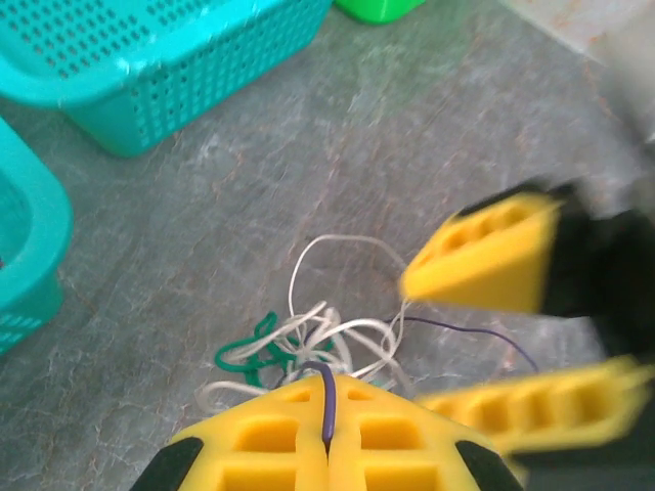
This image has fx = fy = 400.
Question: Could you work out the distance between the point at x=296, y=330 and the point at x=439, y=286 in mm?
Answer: The estimated distance from the point at x=439, y=286 to the point at x=296, y=330 is 109 millimeters.

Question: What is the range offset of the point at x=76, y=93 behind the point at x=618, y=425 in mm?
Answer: Along the optical axis, the point at x=76, y=93 is offset behind the point at x=618, y=425 by 76 millimeters.

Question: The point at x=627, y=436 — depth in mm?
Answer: The picture puts the point at x=627, y=436 at a depth of 92 millimeters.

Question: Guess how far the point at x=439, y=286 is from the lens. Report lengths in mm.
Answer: From where the picture was taken, the point at x=439, y=286 is about 170 millimeters away.

